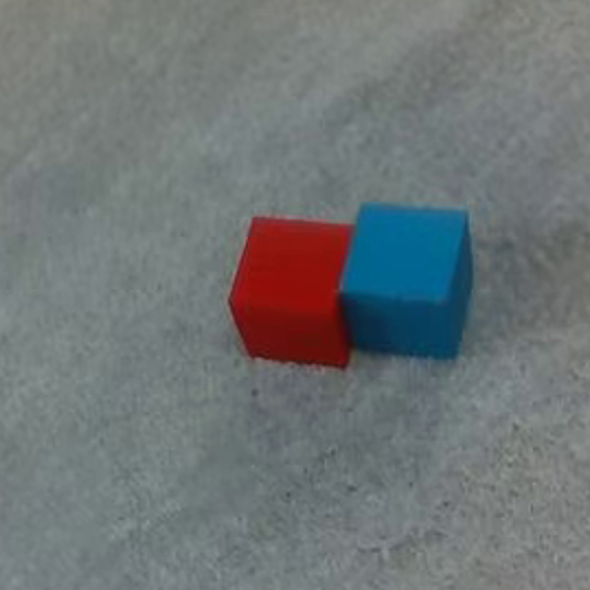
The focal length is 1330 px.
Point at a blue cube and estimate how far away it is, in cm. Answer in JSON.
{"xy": [406, 281], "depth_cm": 45.7}
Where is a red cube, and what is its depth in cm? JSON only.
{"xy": [284, 301], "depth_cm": 46.5}
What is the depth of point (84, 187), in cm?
56.3
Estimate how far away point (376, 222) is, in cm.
46.9
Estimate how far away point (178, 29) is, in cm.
59.5
